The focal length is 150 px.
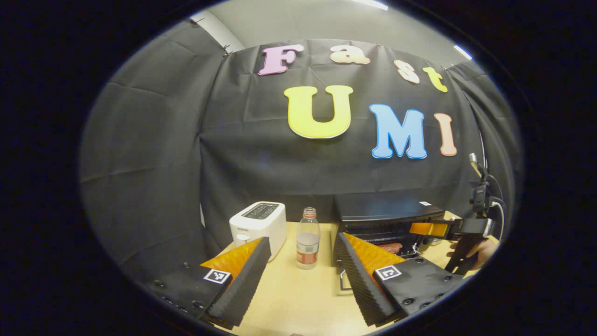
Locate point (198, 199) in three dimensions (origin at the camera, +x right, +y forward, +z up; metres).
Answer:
(-0.510, 0.624, -0.164)

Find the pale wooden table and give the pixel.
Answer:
[298, 298]

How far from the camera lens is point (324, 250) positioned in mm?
469

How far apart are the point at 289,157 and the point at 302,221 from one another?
0.40m

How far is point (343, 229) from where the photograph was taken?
344mm

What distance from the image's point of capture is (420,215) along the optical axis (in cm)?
29.5

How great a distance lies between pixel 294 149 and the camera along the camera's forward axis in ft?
2.25

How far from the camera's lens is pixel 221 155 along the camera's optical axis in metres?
0.71

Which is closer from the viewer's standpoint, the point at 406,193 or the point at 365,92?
the point at 406,193

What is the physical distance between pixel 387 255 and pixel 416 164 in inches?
30.91

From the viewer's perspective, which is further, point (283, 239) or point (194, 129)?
point (194, 129)

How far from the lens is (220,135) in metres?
0.71

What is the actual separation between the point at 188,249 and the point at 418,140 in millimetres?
1379

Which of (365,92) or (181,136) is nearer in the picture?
(181,136)

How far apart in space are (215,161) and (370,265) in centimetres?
81.1

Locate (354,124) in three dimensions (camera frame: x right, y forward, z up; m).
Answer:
(0.271, 0.653, 0.259)

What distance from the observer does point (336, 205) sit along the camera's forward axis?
18.25 inches

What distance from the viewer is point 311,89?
26.42 inches
